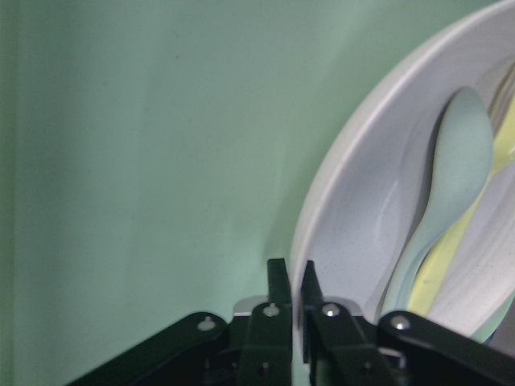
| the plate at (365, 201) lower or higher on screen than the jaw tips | higher |
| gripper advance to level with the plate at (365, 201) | 2.9 centimetres |
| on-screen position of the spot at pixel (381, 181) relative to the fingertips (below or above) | above |
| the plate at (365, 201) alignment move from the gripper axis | 3.7 centimetres to the right, 2.9 centimetres up |
